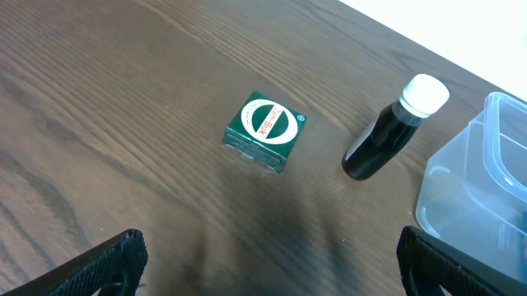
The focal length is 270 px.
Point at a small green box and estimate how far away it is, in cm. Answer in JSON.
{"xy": [264, 128], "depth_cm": 25.0}
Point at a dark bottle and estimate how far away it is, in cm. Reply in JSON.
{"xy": [384, 136], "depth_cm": 23.4}
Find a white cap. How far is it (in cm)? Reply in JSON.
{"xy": [425, 95], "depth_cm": 20.2}
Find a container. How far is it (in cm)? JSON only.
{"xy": [471, 210], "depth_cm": 22.4}
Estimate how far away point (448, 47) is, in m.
0.511
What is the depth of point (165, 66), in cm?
30.3
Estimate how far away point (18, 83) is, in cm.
24.1
